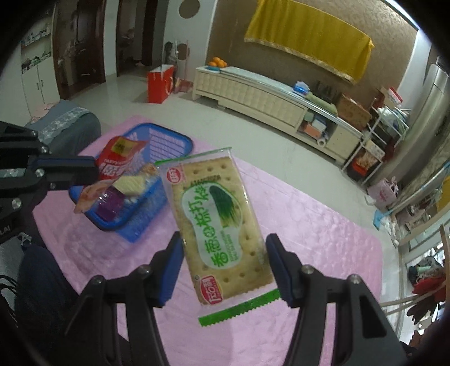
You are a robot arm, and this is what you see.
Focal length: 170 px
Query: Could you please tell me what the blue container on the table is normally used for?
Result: Holding and storing items.
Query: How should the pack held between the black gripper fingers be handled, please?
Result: Grip it gently by its sides, so that the food inside isn't crushed.
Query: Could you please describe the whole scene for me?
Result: A black gripper is holding a clear and green pack of round, cracker-like food above a table with a pale pink covering. A blue container with several packaged items inside stands on the table to the left. In the background there is a light tiled floor, a long low cabinet, a yellow cloth hanging on the wall and some cluttered shelves on the right.
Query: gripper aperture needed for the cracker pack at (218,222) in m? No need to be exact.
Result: ~0.05 metres.
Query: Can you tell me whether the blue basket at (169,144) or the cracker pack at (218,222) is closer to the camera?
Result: The cracker pack.
